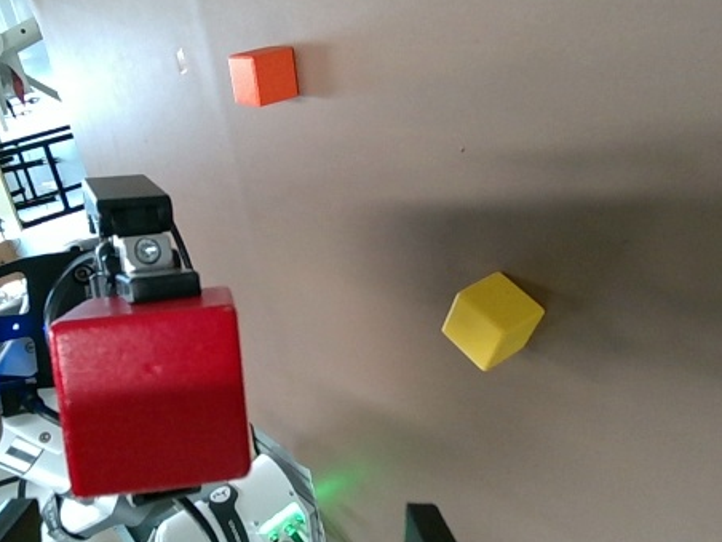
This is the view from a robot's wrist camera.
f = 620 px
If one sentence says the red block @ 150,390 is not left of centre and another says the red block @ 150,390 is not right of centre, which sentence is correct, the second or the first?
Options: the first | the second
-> the second
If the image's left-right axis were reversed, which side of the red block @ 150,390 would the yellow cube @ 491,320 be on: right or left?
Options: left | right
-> left
